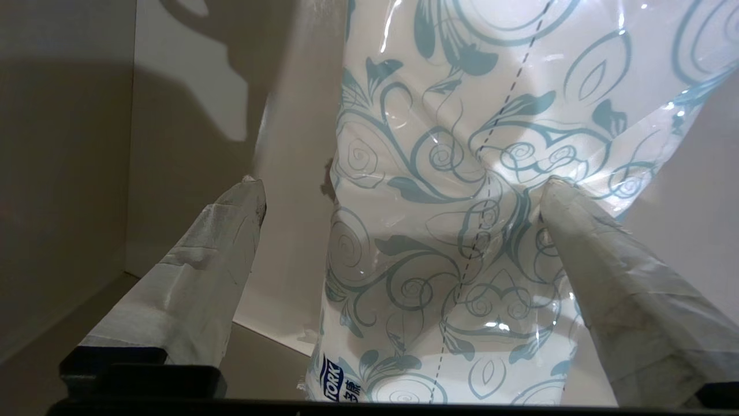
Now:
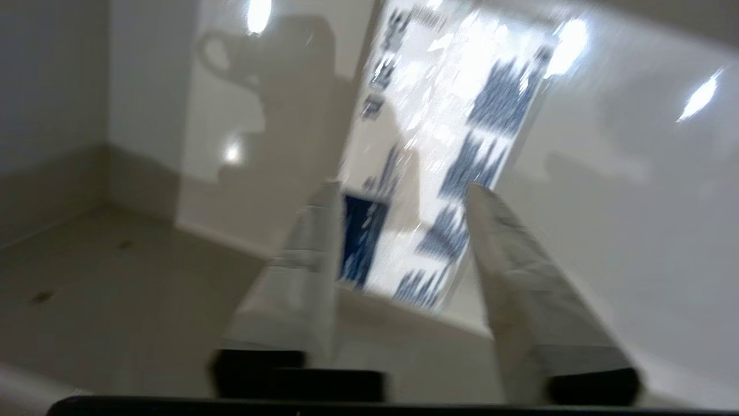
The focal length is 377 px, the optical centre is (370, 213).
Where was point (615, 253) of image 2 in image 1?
out of view
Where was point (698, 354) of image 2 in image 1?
out of view
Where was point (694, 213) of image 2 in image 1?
out of view
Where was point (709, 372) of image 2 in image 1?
out of view
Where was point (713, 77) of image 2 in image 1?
out of view
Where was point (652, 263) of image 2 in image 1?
out of view
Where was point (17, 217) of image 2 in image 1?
out of view
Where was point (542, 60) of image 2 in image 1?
out of view
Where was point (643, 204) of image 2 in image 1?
out of view
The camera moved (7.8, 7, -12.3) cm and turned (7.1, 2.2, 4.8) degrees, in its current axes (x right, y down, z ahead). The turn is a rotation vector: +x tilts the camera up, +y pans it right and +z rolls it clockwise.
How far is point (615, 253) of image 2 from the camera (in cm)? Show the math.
Same point in image 1: out of view, so can't triangulate
Depth by eye ≈ 29.1 cm
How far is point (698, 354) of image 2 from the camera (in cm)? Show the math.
Same point in image 1: out of view, so can't triangulate
Depth by eye ≈ 30.9 cm
